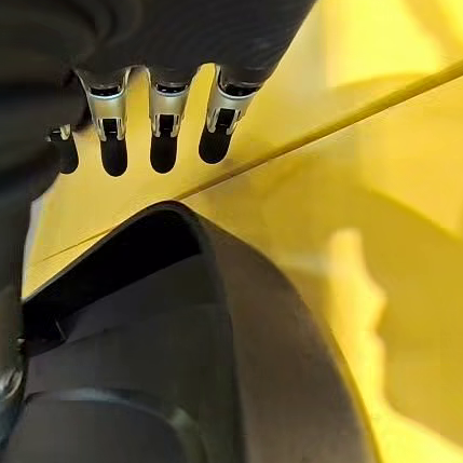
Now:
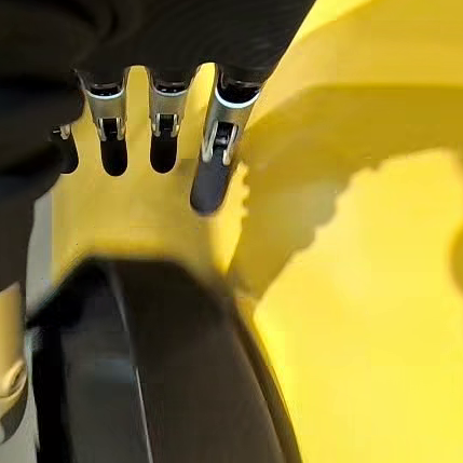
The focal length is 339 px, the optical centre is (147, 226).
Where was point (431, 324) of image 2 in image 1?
out of view
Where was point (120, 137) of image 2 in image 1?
on the gripper
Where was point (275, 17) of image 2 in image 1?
on the gripper
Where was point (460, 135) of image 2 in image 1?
out of view
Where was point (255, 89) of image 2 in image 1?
on the gripper
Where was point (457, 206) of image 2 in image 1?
out of view
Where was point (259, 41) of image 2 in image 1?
on the gripper
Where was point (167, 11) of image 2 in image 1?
on the gripper
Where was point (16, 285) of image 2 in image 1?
on the gripper
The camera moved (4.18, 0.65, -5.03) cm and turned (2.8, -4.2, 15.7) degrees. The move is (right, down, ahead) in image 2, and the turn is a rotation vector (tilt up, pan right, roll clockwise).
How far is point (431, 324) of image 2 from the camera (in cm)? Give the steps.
In image 1: out of view, so can't triangulate
Depth by eye: about 12.4 cm
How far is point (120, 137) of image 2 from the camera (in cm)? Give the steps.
In image 1: it moves with the camera, so can't triangulate
Depth by eye: about 16.0 cm
